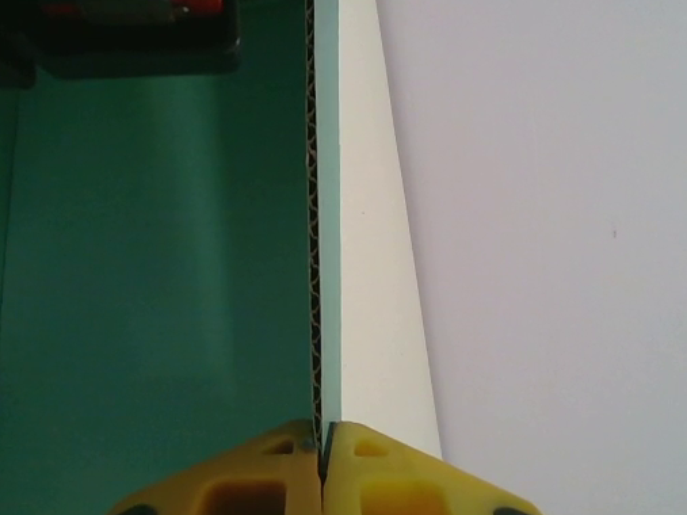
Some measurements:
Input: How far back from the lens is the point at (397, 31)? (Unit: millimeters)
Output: around 476 mm
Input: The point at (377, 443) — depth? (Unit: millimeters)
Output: around 82 mm
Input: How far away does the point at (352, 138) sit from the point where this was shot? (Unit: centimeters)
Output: around 40.3 cm
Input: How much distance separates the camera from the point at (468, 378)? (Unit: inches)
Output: around 20.8 in
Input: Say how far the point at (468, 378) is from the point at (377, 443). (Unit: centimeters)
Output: around 47.0 cm
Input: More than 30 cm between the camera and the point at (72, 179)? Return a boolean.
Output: false
